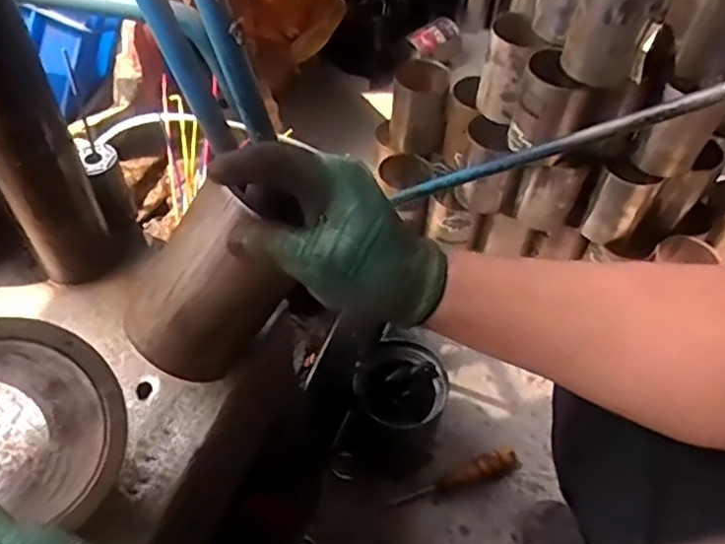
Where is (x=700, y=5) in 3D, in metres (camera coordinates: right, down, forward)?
(0.401, -0.317, 0.774)

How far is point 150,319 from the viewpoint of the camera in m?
0.43

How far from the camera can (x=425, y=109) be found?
1053 millimetres

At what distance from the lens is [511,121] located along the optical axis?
92.8cm

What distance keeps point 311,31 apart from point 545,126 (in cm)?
46.8

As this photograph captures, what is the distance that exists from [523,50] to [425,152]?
0.956 feet

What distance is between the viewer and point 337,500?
0.86m

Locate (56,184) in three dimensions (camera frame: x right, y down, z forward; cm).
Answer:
(-22.8, -6.5, 47.2)

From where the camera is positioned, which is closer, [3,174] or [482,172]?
[3,174]

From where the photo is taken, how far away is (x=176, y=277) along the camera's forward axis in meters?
0.41

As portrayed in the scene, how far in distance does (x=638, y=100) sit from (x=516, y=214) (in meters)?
0.24

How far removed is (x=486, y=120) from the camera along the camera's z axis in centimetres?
96.7

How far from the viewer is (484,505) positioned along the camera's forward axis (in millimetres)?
874

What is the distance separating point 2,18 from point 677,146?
0.77 meters

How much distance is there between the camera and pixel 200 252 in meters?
0.41

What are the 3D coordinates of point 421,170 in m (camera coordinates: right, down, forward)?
(0.100, -0.175, 1.117)

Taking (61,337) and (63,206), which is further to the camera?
(63,206)

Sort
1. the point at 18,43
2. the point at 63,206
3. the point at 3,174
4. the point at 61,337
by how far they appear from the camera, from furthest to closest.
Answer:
the point at 63,206
the point at 3,174
the point at 18,43
the point at 61,337

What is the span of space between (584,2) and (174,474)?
0.68m

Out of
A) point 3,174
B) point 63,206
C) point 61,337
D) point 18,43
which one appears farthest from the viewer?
point 63,206

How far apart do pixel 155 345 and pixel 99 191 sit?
0.17 m

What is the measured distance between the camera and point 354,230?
0.37 meters

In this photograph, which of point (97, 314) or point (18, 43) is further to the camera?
point (97, 314)
